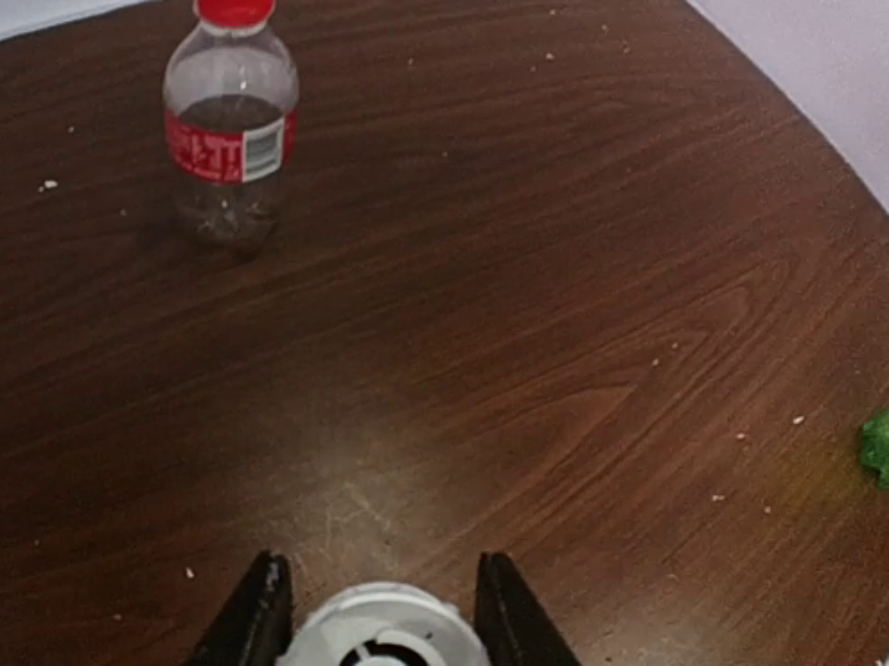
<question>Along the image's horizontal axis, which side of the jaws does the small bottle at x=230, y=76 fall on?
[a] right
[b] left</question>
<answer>b</answer>
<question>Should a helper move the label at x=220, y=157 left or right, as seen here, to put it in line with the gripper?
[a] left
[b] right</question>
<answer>b</answer>
